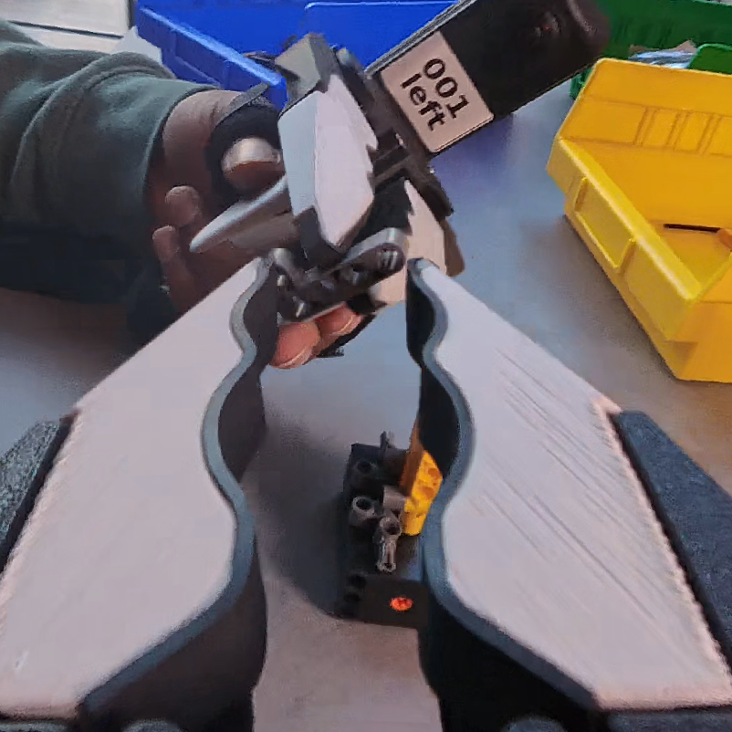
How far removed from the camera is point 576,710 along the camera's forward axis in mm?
65

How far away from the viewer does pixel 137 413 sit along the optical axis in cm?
9.5

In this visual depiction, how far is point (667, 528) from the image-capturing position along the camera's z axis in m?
0.08

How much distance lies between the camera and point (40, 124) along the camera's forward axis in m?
0.31

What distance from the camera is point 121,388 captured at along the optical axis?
0.325 ft

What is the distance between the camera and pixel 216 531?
0.258 ft
